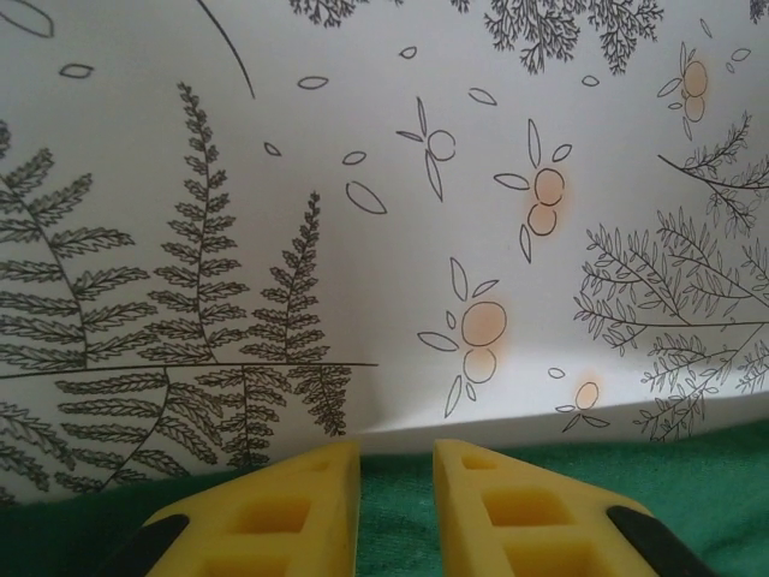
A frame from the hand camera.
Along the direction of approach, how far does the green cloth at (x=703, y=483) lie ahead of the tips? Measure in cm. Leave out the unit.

3.2

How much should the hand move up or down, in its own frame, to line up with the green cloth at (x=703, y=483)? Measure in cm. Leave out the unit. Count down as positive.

4.3

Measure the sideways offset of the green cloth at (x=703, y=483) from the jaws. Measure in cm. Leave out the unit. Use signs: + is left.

-9.4

